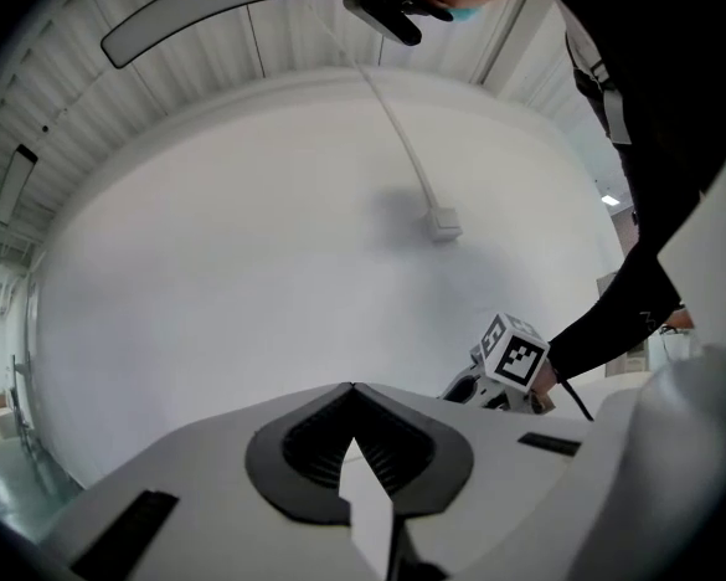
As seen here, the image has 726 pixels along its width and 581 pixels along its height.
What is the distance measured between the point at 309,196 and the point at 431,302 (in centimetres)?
46.3

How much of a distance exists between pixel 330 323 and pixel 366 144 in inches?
24.40

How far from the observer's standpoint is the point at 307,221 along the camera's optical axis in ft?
1.637

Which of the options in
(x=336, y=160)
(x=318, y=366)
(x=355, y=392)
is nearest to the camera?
(x=355, y=392)

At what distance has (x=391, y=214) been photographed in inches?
20.76

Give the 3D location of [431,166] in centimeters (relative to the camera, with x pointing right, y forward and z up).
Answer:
(24.4, 57.9, 43.6)

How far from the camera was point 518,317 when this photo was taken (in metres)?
0.517

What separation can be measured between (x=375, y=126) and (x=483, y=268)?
66.0 centimetres

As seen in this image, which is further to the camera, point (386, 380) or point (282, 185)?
point (282, 185)

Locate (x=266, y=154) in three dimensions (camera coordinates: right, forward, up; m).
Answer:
(-0.337, 0.533, 0.485)

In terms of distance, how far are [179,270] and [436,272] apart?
77.9 cm

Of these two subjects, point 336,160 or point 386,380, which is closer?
point 386,380

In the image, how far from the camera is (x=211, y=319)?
1.397ft

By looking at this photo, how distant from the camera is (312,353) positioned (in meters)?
0.440

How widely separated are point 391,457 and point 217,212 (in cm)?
70.7

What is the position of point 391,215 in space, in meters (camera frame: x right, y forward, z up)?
(0.084, 0.526, 0.220)

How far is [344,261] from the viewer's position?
488 mm

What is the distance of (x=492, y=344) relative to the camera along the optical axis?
0.219m

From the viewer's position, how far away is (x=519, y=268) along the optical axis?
54.9 centimetres

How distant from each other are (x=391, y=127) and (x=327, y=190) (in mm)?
416

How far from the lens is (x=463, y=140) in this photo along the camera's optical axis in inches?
24.99

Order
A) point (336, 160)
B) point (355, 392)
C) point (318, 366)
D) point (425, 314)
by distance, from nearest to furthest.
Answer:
point (355, 392) → point (318, 366) → point (425, 314) → point (336, 160)

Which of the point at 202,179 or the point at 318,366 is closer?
the point at 318,366
